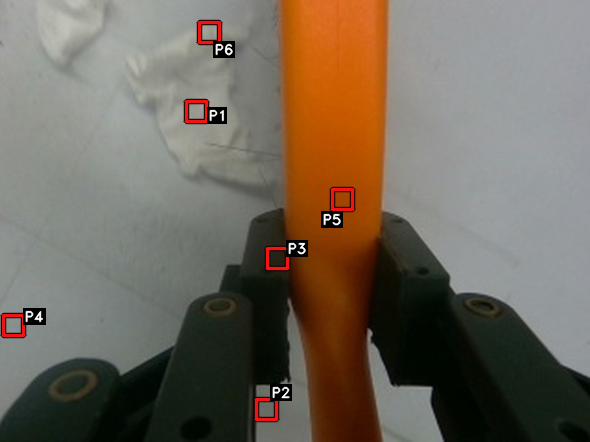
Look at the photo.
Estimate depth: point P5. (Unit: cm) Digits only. 9
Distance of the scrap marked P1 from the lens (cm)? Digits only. 16
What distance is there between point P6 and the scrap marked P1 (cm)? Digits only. 3
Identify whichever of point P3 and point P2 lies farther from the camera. point P2
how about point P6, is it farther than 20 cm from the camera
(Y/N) N.
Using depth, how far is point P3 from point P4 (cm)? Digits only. 15
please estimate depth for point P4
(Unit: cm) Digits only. 17
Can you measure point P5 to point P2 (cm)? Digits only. 13
